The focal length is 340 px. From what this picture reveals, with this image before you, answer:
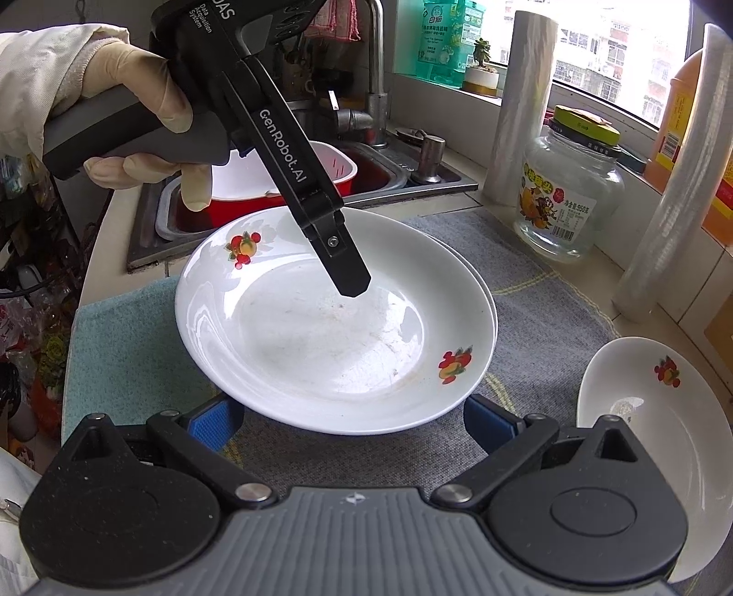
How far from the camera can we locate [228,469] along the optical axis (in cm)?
6.4

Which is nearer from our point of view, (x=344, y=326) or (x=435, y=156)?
(x=344, y=326)

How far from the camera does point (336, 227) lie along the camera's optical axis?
149 mm

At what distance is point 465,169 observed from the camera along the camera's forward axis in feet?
1.500

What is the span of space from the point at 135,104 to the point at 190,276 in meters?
0.102

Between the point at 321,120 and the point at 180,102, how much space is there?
26.58 inches

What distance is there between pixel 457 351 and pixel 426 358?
16 millimetres

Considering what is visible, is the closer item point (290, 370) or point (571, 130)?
point (290, 370)

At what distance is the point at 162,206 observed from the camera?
1.264 ft

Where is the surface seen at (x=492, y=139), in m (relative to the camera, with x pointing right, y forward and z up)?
(0.210, 0.440, 0.265)

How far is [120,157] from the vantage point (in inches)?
5.62

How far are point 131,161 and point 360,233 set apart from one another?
148 millimetres

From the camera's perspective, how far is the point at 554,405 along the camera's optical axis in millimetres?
191

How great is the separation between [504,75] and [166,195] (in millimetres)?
601

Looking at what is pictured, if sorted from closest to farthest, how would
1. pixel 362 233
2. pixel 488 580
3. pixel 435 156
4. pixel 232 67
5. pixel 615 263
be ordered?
1. pixel 488 580
2. pixel 232 67
3. pixel 362 233
4. pixel 615 263
5. pixel 435 156

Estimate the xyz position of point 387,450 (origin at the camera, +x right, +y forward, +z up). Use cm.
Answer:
(1.8, 17.1, -7.3)

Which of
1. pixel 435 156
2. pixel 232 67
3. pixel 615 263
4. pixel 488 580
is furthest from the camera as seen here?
pixel 435 156

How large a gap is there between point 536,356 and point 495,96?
1.603 feet

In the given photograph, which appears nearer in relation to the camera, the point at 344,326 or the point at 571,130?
the point at 344,326

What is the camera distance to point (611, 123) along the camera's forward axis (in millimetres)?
333

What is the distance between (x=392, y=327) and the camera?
0.574 feet

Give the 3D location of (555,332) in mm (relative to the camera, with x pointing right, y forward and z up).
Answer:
(159, 237, -14)

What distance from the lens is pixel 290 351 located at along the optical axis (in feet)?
0.530
